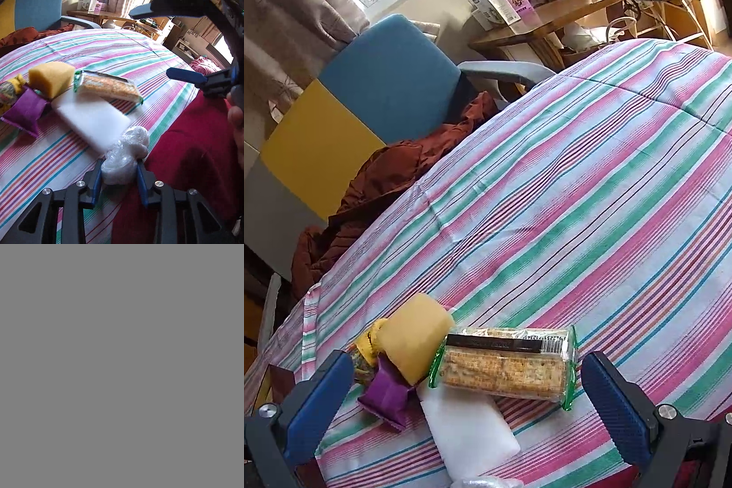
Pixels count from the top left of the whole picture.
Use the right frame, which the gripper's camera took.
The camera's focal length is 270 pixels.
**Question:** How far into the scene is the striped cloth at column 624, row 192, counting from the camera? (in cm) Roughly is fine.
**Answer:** 23 cm

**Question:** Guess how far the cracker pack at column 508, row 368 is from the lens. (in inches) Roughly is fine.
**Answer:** 7 in

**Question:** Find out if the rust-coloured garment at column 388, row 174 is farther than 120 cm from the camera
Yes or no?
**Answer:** no

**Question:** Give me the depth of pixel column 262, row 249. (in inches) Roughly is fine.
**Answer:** 35 in

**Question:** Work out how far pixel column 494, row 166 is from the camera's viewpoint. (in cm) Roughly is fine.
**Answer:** 37 cm

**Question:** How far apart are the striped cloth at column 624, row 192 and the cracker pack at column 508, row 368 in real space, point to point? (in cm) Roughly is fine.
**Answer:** 19 cm

